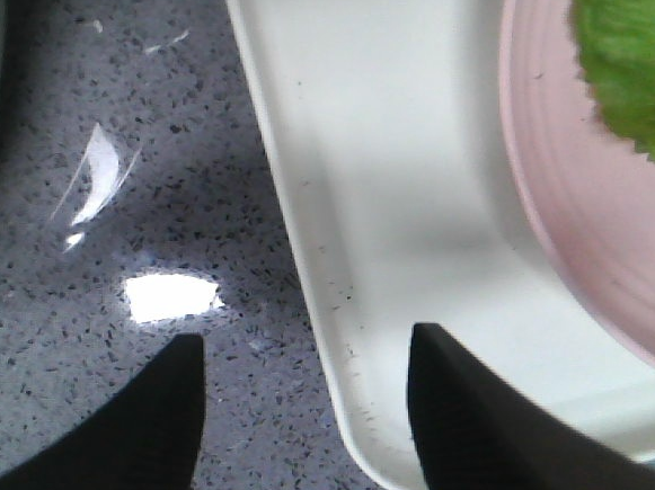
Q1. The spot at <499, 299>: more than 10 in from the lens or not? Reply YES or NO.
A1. NO.

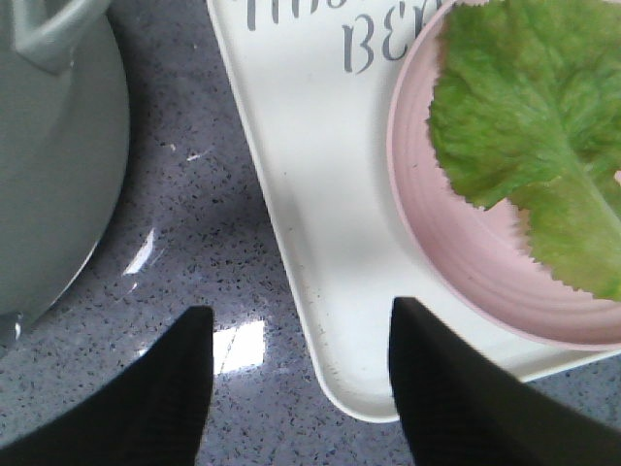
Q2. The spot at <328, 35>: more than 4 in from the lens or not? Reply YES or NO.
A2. YES.

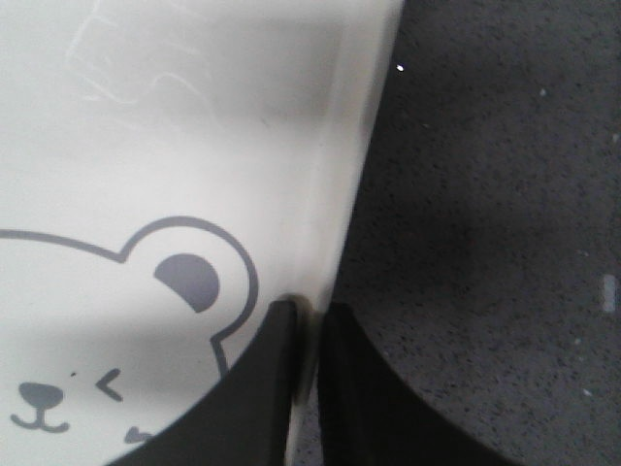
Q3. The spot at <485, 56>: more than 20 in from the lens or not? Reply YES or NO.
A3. NO.

